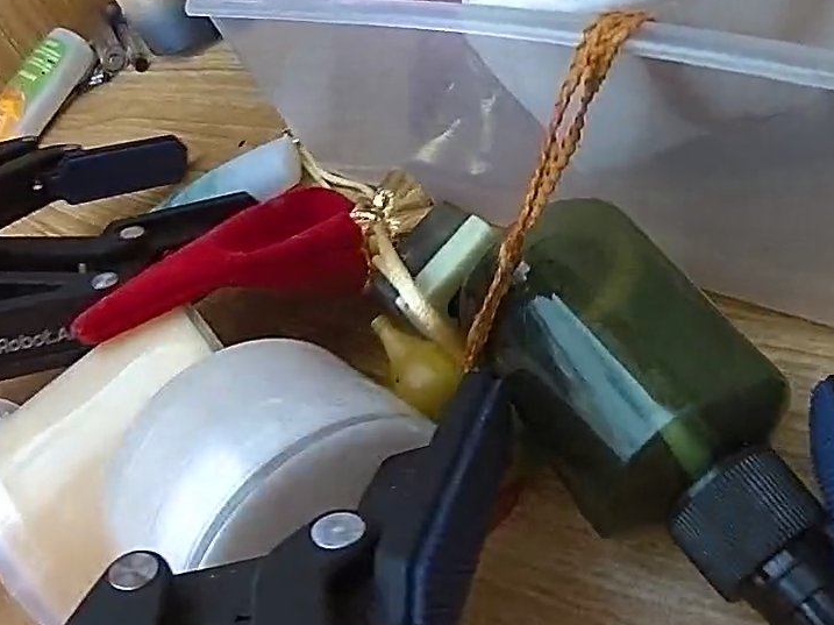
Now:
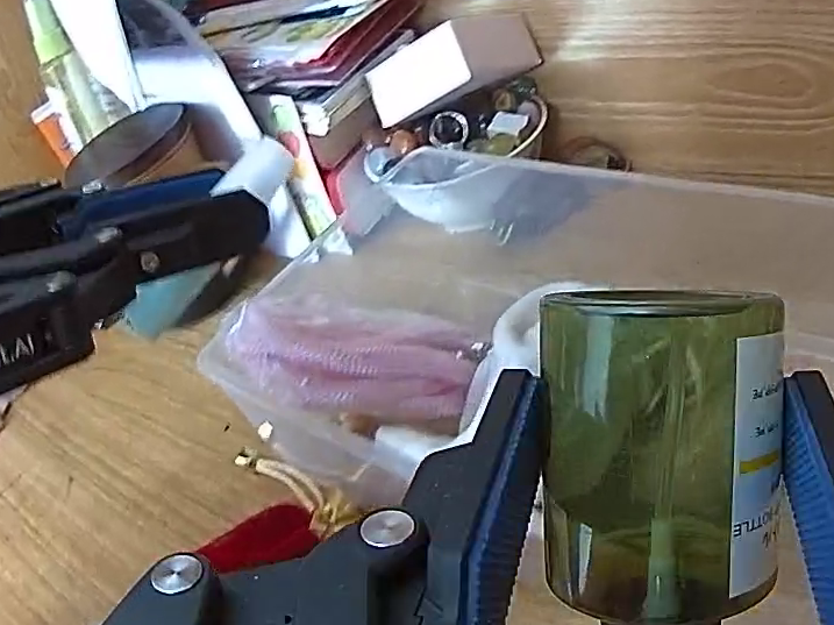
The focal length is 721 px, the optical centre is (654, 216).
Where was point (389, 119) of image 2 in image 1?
out of view
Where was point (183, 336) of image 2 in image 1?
[194, 64]
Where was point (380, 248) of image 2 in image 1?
out of view
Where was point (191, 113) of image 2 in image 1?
out of view
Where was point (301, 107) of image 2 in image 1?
out of view
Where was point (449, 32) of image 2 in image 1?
out of view
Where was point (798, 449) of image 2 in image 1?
on the gripper
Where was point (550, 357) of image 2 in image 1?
moved
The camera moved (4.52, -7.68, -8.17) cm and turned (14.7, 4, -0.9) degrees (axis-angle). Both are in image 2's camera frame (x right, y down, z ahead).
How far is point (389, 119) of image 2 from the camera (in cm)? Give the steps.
In image 1: out of view, so can't triangulate
Depth ≈ 38.7 cm
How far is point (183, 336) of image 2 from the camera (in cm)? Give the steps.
In image 1: (194, 64)
Lens distortion: too large to triangulate
Depth ≈ 37.1 cm
